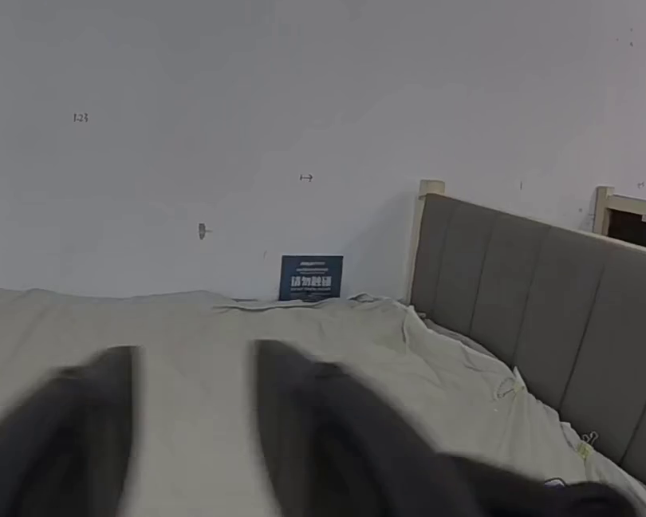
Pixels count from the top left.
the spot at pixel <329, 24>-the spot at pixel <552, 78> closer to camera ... the spot at pixel <329, 24>
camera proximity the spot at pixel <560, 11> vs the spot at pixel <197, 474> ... the spot at pixel <197, 474>
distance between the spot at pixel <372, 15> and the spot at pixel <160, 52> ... 599 millimetres
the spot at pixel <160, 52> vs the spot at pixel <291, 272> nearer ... the spot at pixel <160, 52>
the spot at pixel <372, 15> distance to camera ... 1140 millimetres
